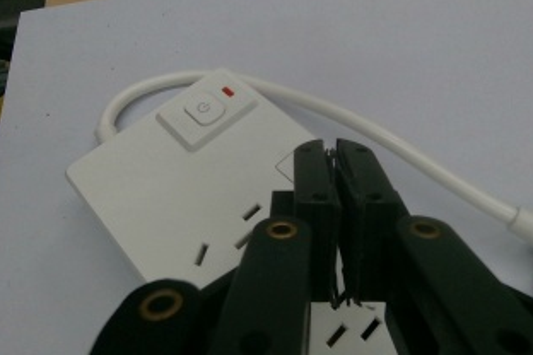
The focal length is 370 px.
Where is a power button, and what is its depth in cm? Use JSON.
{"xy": [204, 106], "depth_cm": 16.4}
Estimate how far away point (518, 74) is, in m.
0.21
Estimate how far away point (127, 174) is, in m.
0.15
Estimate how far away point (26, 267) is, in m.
0.15
